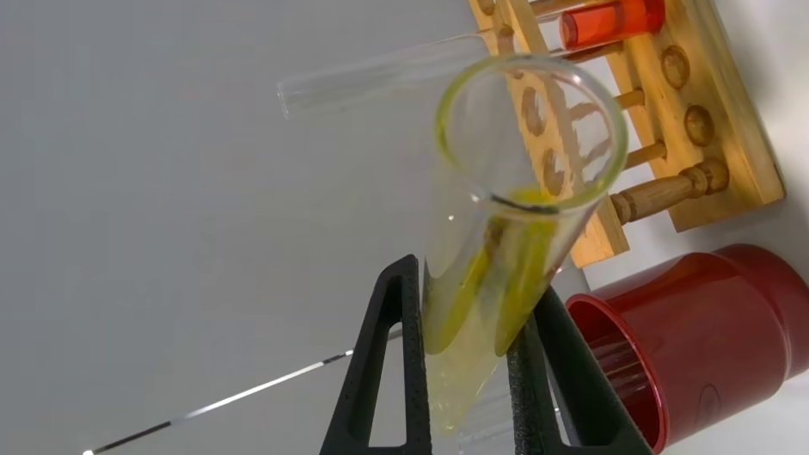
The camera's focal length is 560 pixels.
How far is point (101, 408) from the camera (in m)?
0.412
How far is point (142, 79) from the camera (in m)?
0.423
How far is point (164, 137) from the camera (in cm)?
42.3
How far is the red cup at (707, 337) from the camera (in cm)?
24.6
